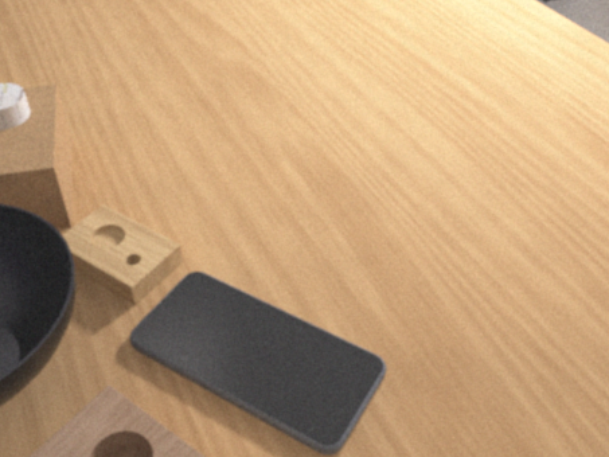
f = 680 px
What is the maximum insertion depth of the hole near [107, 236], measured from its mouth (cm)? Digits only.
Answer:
0.5
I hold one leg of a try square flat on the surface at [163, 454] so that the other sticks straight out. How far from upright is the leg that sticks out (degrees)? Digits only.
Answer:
0
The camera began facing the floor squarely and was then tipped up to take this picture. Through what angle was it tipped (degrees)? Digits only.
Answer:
47
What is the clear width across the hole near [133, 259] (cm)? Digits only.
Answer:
1.1
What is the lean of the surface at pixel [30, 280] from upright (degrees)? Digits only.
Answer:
42
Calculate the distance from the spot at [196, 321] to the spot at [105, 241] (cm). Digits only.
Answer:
10.1
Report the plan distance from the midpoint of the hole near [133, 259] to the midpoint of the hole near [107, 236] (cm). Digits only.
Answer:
3.2
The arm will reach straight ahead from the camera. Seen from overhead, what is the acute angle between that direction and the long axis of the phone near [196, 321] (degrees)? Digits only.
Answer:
61
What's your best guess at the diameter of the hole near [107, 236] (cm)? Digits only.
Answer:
2.5
